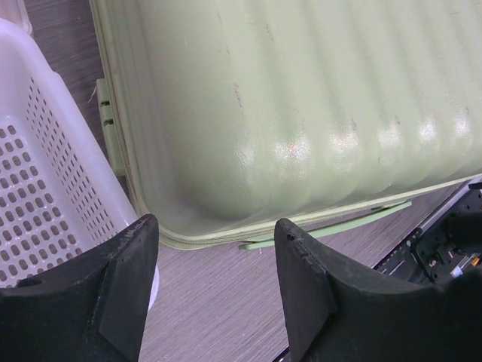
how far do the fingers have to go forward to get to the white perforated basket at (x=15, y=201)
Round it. around 11 cm
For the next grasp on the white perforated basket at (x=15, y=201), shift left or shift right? left
